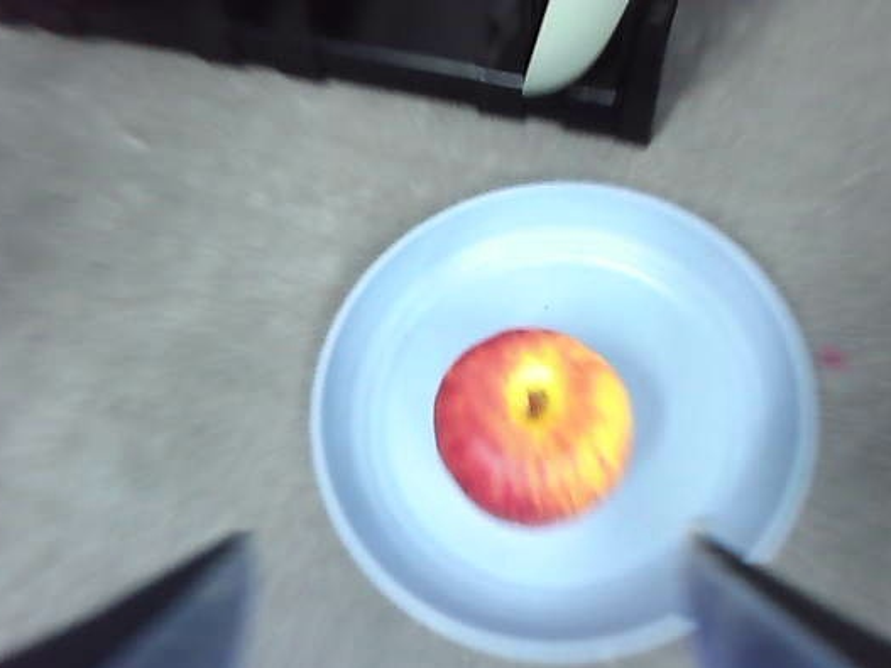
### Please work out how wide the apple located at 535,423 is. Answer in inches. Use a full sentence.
In reality, the apple located at 535,423 is 2.7 inches wide.

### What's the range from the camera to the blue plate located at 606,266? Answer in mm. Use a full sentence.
From where the picture was taken, the blue plate located at 606,266 is about 343 millimetres away.

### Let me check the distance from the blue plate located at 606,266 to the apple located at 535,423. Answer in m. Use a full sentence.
The 3D distance between the blue plate located at 606,266 and the apple located at 535,423 comes to 0.116 metres.

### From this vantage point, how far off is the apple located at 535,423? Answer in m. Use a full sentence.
The apple located at 535,423 appears at a camera distance of 0.258 metres.

